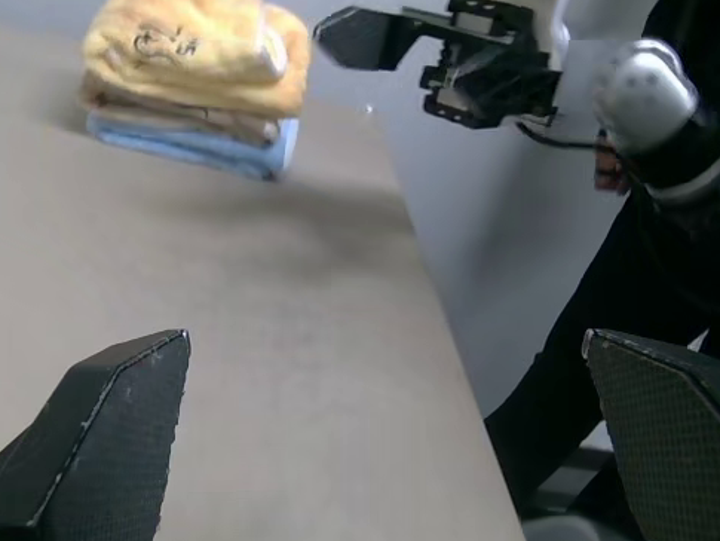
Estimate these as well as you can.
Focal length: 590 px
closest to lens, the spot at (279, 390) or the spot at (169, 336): The spot at (169, 336)
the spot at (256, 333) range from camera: 31.8 centimetres
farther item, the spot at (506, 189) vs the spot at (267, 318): The spot at (506, 189)
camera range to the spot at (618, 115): 34.8 centimetres
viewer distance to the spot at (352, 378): 31.0 centimetres
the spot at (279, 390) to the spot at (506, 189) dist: 71.8 centimetres
